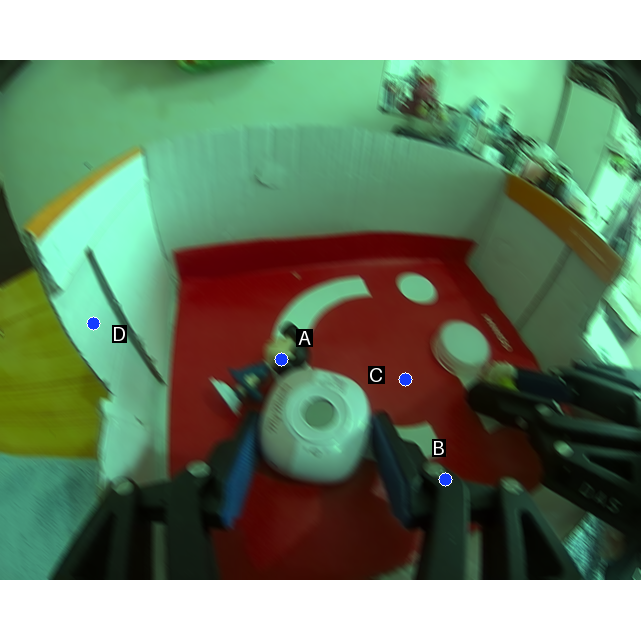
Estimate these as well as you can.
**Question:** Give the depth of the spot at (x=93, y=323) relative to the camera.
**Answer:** 74 millimetres.

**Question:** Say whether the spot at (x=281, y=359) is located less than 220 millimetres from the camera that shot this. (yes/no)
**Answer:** Yes.

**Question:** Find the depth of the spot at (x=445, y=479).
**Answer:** Its depth is about 66 millimetres.

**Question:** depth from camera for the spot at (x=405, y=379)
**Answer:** Approximately 148 millimetres.

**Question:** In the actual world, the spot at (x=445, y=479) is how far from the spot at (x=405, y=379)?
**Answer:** Around 84 millimetres, point to point.

